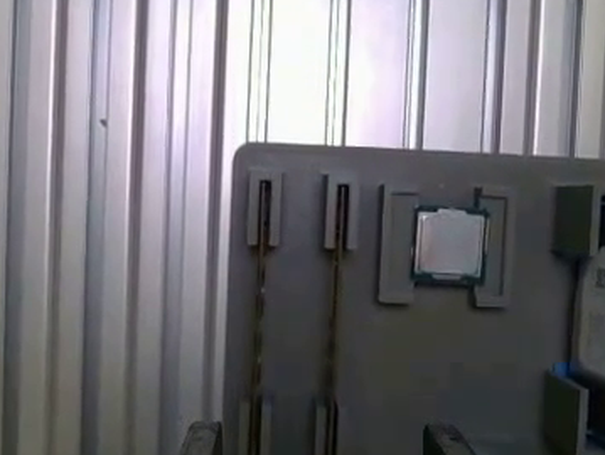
depth reading for the ram at pixel [334, 327] = 325 mm
3D distance between the spot at pixel [302, 211] and the grey plastic parts holder at pixel [445, 378] = 109 mm
camera depth of the grey plastic parts holder at pixel [445, 378] = 332 mm
distance from camera to the spot at pixel [171, 263] = 329 mm
the spot at pixel [277, 283] distance from viewpoint = 326 mm
